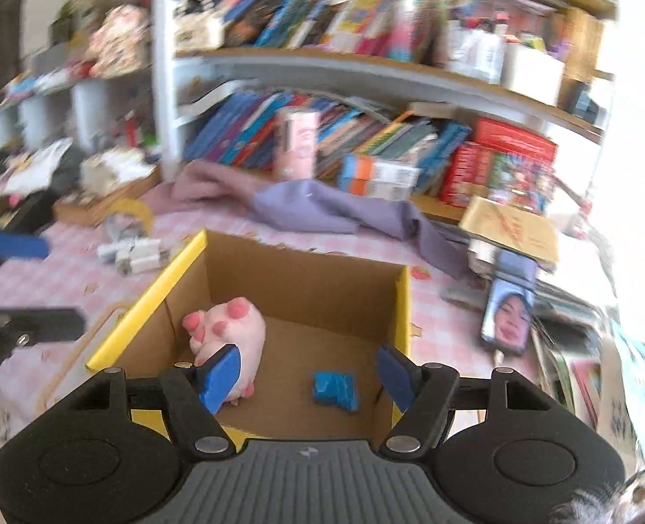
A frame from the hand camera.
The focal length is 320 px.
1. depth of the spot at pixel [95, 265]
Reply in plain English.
The distance from the camera to the spot at pixel [95, 265] is 18.1 inches.
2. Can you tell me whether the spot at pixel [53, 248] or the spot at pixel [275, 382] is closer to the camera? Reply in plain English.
Measured from the camera, the closer of the spot at pixel [53, 248] and the spot at pixel [275, 382] is the spot at pixel [275, 382].
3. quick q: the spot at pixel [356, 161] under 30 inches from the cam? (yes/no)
yes
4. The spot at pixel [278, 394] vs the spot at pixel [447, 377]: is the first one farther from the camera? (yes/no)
yes
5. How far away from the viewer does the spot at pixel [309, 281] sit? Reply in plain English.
Relative to the camera, the spot at pixel [309, 281] sits at a depth of 14.4 inches.
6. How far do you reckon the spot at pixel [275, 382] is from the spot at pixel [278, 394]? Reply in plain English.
The real-world distance between the spot at pixel [275, 382] and the spot at pixel [278, 394] is approximately 0.7 inches.
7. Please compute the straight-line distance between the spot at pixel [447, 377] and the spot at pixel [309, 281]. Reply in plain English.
In the real scene, the spot at pixel [447, 377] and the spot at pixel [309, 281] are separated by 11.3 inches, point to point.
